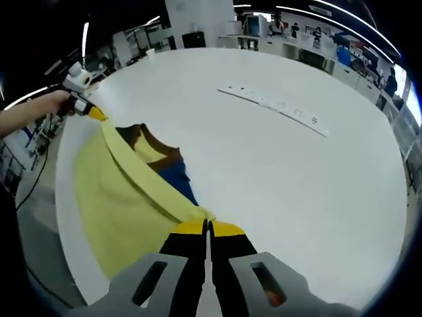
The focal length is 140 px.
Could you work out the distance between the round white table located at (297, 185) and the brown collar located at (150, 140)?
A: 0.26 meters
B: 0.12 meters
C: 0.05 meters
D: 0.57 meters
A
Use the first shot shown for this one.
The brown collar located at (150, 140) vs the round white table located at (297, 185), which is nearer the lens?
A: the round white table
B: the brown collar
A
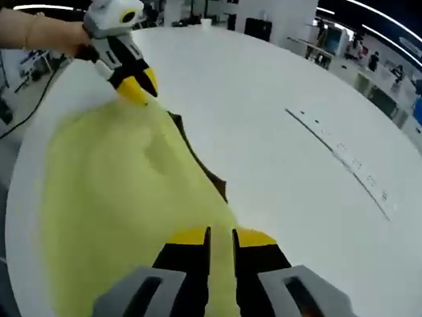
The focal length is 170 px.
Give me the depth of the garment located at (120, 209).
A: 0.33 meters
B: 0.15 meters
B
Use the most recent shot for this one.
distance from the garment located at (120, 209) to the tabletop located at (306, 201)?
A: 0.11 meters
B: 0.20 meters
B
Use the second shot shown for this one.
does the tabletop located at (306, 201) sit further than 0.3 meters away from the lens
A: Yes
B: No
B
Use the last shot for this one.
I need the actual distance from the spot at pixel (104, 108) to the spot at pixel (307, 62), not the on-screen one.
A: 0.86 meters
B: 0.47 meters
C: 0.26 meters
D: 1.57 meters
A
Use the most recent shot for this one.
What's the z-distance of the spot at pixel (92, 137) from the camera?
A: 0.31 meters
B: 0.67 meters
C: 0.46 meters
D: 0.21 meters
D
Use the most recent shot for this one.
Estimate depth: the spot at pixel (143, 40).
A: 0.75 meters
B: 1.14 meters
A
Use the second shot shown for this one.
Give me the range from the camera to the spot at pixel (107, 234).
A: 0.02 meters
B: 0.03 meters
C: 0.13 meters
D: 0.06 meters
C
